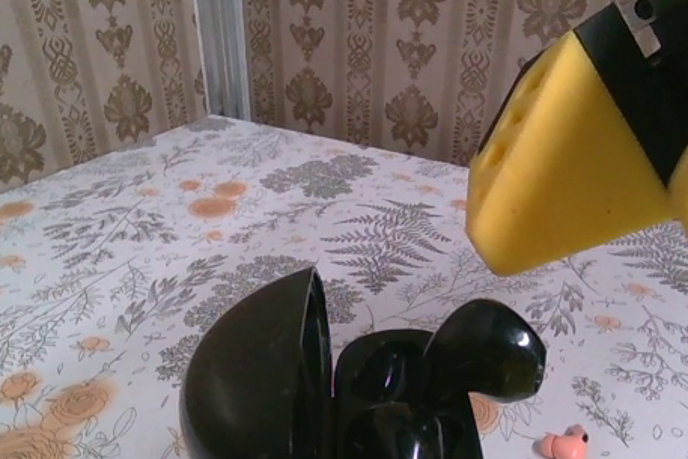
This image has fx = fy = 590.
If x runs from the photo's left edge rightward, is the glossy black earbud at pixel 484,351's x minus the lid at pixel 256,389's x negative?
No.
In a mirrored copy of this image, which would be further right, the lid or the glossy black earbud at pixel 484,351?
The lid.
